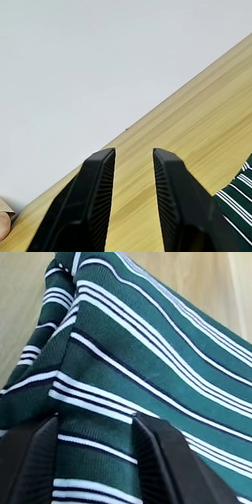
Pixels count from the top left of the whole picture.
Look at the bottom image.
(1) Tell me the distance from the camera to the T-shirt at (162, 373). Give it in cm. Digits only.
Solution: 13.3
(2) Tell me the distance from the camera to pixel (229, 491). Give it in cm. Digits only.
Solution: 6.2
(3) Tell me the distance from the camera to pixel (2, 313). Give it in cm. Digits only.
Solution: 11.5
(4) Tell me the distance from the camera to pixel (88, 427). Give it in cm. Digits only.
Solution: 9.5
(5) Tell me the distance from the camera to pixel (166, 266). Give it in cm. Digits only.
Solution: 22.2
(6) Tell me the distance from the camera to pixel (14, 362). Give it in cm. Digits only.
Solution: 10.4
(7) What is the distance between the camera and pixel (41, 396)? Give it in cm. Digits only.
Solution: 9.0
